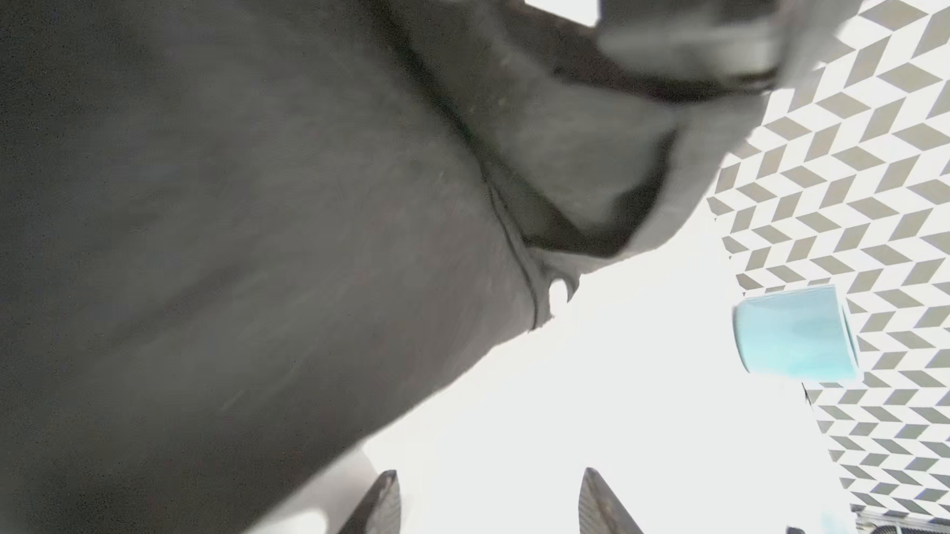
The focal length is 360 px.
In gripper-forward terms, how far away is the blue cup from the tips? [cm]

18.1

The gripper must shift which way to line up with the blue cup, left or right?

right

